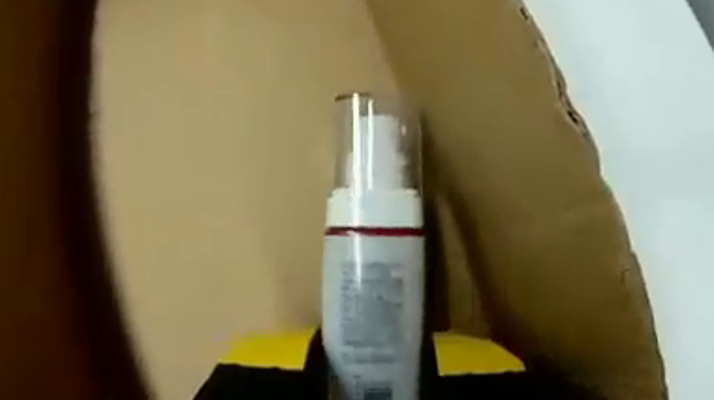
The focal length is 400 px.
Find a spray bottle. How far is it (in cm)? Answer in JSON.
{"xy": [372, 329], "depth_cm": 9.5}
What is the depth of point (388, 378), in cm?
9.0
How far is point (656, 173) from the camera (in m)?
0.14
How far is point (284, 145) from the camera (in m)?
0.14
